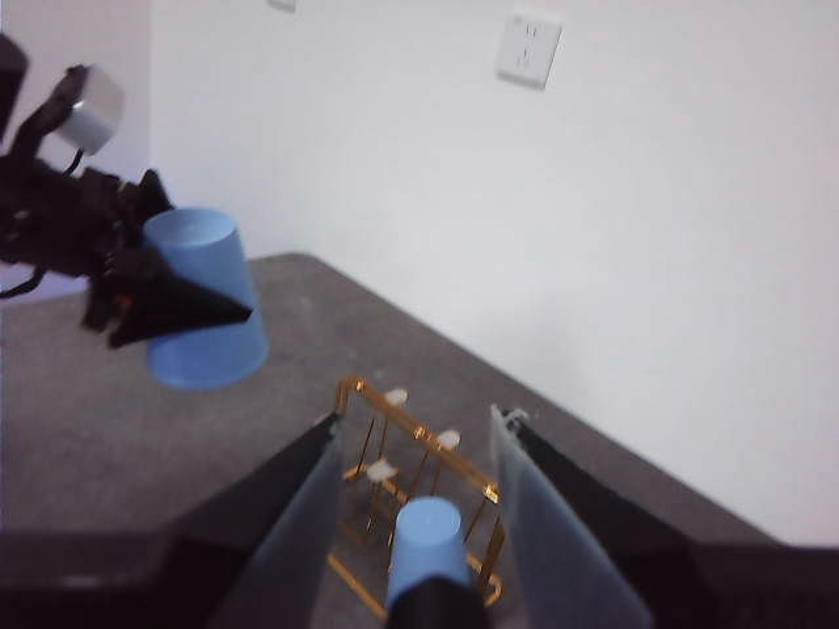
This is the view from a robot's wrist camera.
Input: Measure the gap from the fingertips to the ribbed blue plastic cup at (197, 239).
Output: About 30.9 cm from the ribbed blue plastic cup at (197, 239).
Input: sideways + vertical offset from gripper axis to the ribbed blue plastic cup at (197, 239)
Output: Aligning the claw with the ribbed blue plastic cup at (197, 239) in the gripper frame takes 15.3 cm left and 2.4 cm down.
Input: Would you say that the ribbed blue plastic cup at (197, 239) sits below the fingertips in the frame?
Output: No.
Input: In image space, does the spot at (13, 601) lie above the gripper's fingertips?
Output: No.
